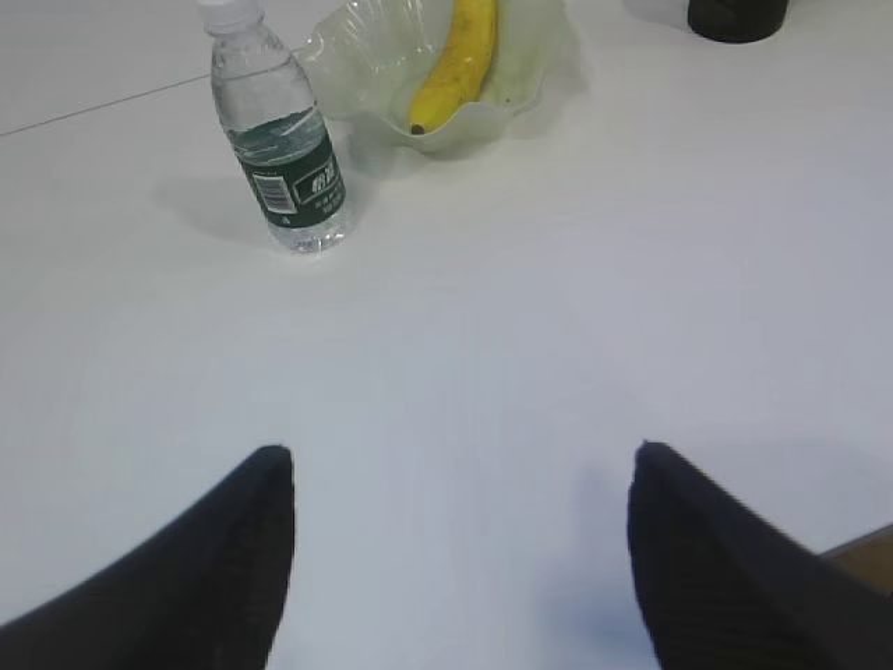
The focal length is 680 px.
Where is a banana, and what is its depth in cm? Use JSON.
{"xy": [454, 83], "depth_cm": 52.7}
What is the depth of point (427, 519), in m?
0.349
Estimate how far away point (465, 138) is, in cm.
52.0
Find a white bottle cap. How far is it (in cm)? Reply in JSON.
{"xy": [225, 21], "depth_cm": 35.9}
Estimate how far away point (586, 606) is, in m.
0.314
